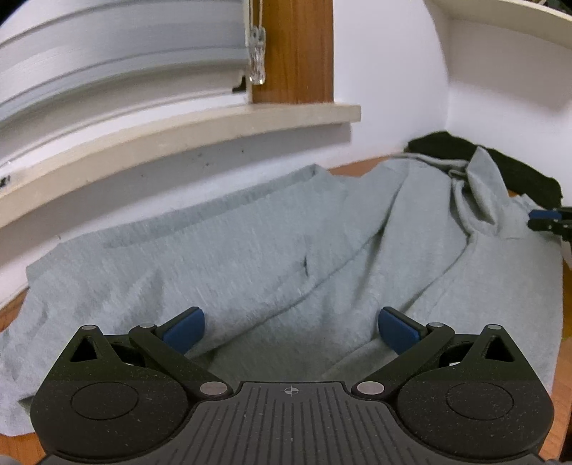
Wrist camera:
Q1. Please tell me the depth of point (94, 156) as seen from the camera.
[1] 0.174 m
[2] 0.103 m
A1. 1

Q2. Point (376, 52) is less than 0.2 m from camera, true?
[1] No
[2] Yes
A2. 1

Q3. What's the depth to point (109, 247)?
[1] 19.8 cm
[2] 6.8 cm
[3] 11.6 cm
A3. 1

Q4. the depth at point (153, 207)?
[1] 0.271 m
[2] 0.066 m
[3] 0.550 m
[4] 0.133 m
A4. 1

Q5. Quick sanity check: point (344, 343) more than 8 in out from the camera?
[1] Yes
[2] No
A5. 2

